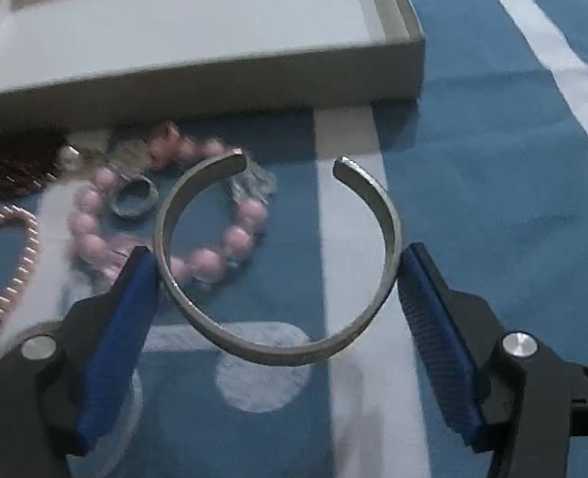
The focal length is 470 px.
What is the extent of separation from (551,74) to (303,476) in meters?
0.221

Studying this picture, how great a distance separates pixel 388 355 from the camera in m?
0.149

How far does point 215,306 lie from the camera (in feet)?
0.544

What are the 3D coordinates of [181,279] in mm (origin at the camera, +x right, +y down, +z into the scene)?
(-40, 16, 167)

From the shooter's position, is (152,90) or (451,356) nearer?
(451,356)

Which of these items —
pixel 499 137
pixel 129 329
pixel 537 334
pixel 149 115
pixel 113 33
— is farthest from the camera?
pixel 113 33

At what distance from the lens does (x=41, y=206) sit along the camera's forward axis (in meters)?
0.199

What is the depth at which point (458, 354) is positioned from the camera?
0.081 metres

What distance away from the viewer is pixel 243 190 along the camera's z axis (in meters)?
0.188

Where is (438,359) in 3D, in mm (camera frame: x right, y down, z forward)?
(29, 26, 92)

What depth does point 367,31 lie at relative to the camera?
247 mm

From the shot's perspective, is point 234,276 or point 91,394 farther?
point 234,276

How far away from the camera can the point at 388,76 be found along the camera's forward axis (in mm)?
199

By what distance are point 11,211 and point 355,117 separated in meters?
0.168

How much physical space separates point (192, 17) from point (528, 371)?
0.288 meters

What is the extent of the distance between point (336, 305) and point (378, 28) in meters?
0.169

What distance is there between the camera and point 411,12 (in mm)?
200
